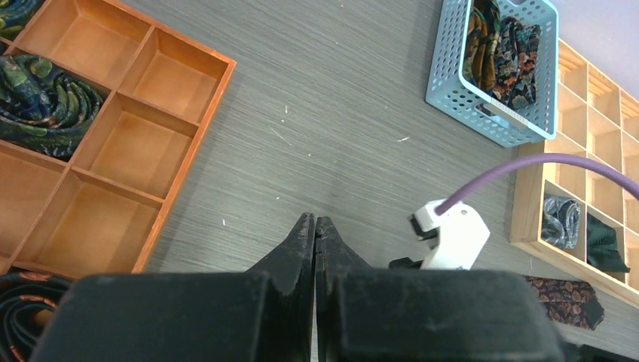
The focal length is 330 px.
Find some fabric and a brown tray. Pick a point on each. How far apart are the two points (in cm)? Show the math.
Fabric: at (50, 105), depth ~ 26.9 cm
Brown tray: at (85, 207), depth ~ 31.4 cm
Difference across the image ~ 8.8 cm
Depth difference = 31.4 - 26.9 = 4.5 cm
Total distance = sqrt(difference across the image**2 + depth difference**2) = sqrt(8.8**2 + 4.5**2) = 9.9 cm
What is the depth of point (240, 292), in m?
0.033
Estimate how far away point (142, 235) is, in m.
0.328
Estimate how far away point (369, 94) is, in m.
0.487
